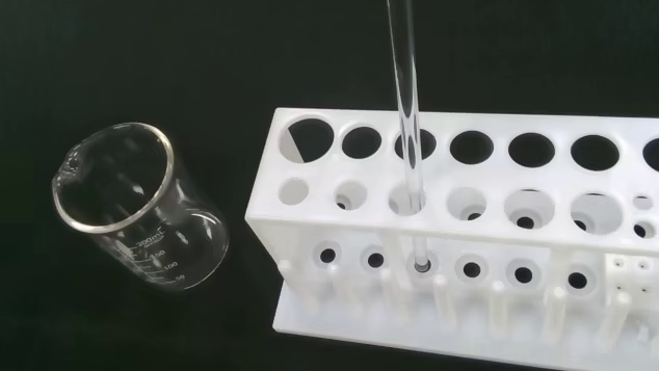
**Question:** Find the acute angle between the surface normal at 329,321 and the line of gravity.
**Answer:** 3 deg

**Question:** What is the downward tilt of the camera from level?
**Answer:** 58 deg

